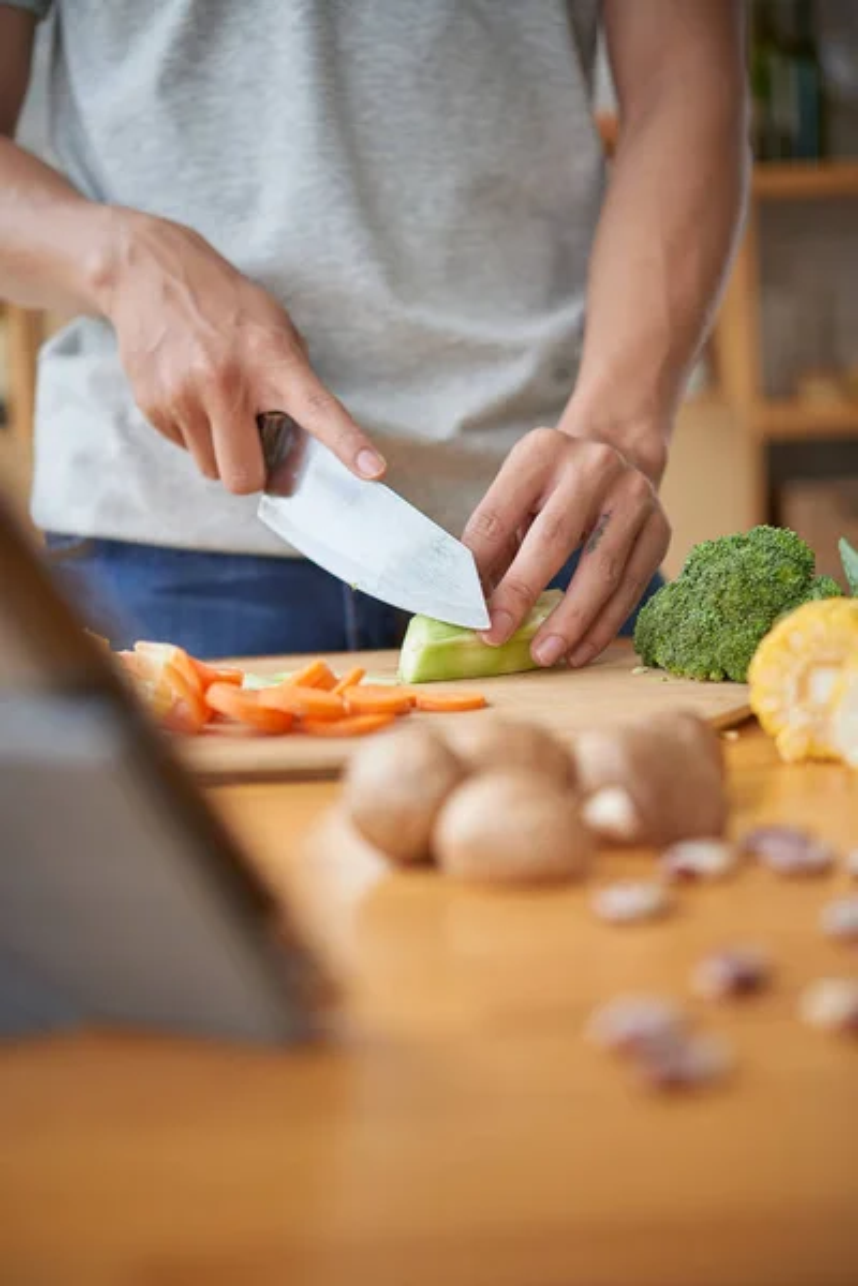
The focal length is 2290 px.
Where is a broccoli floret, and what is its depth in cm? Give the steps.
Pixel: (728, 603)
Opposite edges: (644, 663), (807, 547)
Span in the image = √((807 − 644)² + (663 − 547)²) = 200 px
Physical span ≈ 10.2 cm
Depth = focal length × physical span / span in the image = 2290 × 10.2 / 200 = 116.8 cm
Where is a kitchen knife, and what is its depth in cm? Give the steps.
Pixel: (365, 530)
Opposite edges: (258, 421), (487, 624)
Span in the image = √((487 − 258)² + (624 − 421)²) = 306 px
Physical span ≈ 16.1 cm
Depth = focal length × physical span / span in the image = 2290 × 16.1 / 306 = 120.5 cm
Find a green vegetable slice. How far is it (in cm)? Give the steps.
Pixel: (468, 648)
Opposite edges: (400, 665), (560, 599)
Span in the image = √((560 − 400)² + (665 − 599)²) = 173 px
Physical span ≈ 8.9 cm
Depth = focal length × physical span / span in the image = 2290 × 8.9 / 173 = 117.8 cm
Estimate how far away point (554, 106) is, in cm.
131.7
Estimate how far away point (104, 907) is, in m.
0.682
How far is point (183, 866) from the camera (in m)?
0.671
